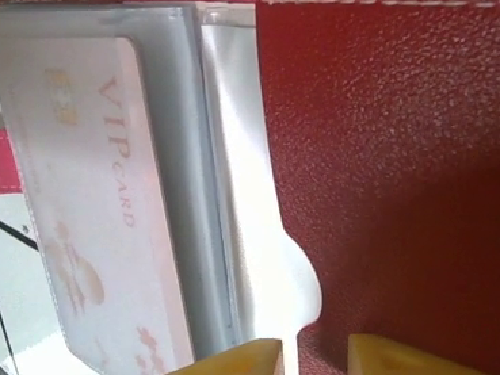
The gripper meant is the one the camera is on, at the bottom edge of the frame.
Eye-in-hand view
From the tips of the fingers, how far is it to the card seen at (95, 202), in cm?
Close to 5.9 cm.

